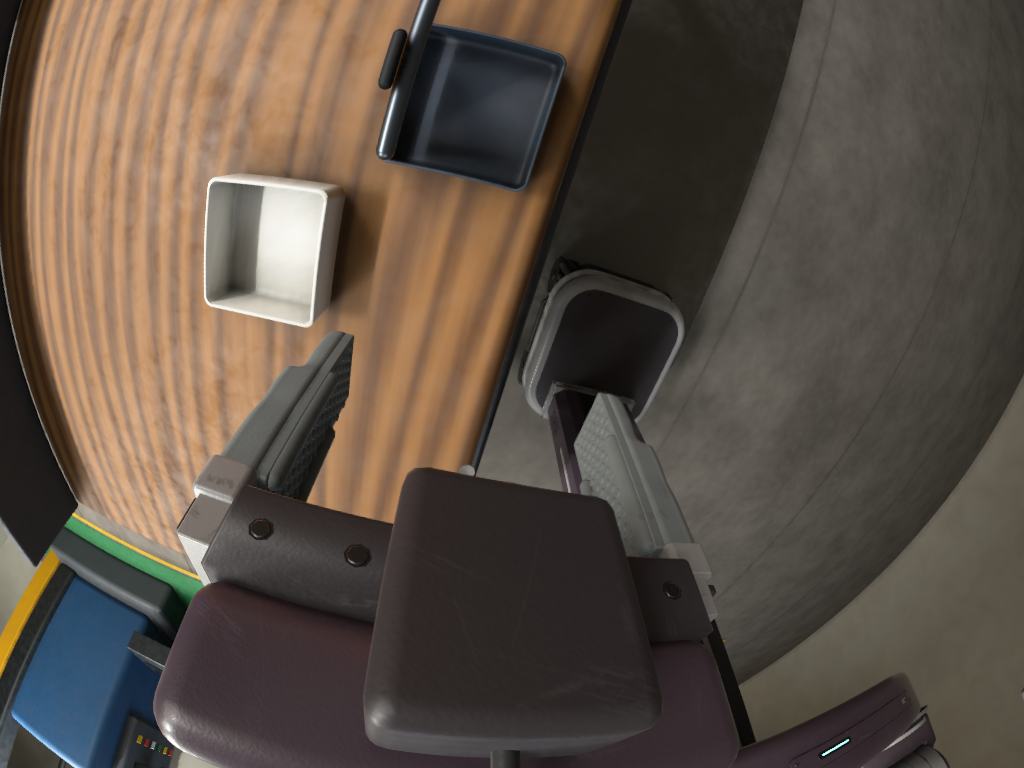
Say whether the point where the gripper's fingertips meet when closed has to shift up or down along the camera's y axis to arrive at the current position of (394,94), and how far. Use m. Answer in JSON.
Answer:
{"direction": "up", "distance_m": 0.159}

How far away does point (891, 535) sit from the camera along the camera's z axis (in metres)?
2.436

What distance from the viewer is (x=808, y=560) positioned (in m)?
2.343

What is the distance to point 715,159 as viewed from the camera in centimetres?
104.5

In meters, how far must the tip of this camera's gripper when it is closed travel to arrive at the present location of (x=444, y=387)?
0.296

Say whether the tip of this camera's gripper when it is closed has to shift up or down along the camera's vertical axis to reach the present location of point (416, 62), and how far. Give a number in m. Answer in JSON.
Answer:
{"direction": "up", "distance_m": 0.176}

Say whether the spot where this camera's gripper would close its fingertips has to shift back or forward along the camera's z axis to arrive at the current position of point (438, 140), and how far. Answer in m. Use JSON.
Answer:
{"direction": "forward", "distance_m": 0.158}

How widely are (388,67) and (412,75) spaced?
0.65 inches

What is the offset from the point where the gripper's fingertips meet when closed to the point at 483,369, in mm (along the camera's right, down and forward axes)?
(-15, -19, 281)

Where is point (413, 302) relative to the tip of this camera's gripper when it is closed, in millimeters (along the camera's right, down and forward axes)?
(-83, -85, 239)

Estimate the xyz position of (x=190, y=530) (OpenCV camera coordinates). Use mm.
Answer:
(-63, 29, 60)

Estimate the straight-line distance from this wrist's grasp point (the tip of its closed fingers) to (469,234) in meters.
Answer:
0.253

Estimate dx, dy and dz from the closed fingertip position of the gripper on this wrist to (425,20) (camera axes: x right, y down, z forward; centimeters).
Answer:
(-3.0, -19.7, -0.3)

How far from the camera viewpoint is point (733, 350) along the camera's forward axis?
1.405 meters

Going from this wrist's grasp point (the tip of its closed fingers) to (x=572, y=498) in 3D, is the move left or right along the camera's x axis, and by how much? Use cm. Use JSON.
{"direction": "right", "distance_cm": 2.4}

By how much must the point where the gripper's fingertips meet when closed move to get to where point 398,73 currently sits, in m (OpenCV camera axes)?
(-0.045, -0.170, 0.013)

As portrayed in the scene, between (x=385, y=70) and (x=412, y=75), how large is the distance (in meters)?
0.017

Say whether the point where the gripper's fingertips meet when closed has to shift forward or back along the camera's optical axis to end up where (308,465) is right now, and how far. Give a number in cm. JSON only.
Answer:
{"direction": "back", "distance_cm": 4.5}

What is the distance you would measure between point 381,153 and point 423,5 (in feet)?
0.296

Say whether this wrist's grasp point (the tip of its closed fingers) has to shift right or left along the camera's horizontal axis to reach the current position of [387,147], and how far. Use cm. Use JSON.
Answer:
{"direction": "left", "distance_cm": 5.2}
